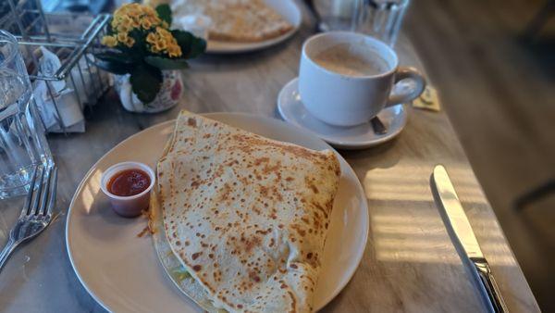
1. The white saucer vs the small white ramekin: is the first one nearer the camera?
no
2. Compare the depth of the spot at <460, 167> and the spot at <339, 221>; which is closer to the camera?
the spot at <339, 221>
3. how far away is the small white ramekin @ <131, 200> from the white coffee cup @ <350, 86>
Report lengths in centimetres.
roughly 24.4 cm
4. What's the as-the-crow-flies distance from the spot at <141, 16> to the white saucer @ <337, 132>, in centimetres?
roughly 24.9 cm
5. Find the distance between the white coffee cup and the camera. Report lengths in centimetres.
roughly 52.8 cm
